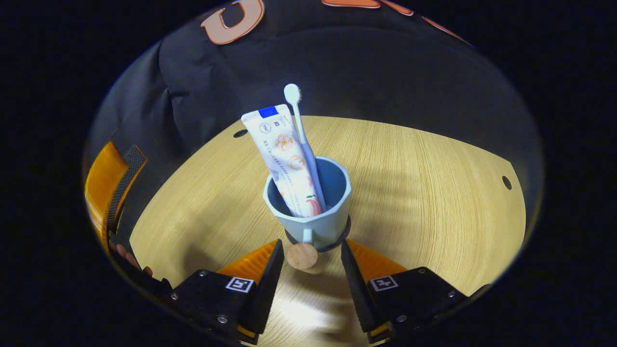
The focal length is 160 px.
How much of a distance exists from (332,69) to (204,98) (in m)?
0.55

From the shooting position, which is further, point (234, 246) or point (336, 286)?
point (234, 246)

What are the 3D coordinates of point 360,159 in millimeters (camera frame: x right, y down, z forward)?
(95, -39, 274)

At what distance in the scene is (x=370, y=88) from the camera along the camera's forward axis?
0.28 meters

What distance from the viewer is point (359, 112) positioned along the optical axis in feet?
1.18

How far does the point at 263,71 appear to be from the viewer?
0.32 m

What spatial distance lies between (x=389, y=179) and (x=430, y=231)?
11.8 centimetres

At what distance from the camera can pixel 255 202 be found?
241mm

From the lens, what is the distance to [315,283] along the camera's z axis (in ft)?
0.47

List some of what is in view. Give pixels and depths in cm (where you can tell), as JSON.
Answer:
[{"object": "dark round coaster", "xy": [343, 236]}, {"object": "white toothpaste tube", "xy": [284, 154]}, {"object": "wooden desktop", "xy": [424, 193], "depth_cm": 19.6}, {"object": "pale toothbrush", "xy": [301, 130]}, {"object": "pale blue cup", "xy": [314, 219]}]

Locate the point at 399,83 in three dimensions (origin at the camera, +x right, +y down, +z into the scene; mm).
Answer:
(200, -238, 235)

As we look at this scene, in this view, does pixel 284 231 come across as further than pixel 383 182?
No

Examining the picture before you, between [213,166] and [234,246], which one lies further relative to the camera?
[213,166]

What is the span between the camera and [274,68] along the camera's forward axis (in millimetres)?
308

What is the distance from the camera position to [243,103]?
0.46m

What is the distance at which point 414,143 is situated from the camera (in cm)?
28.0

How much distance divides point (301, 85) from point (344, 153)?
0.25 meters

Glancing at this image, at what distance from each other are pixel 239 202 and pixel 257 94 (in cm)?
38.8
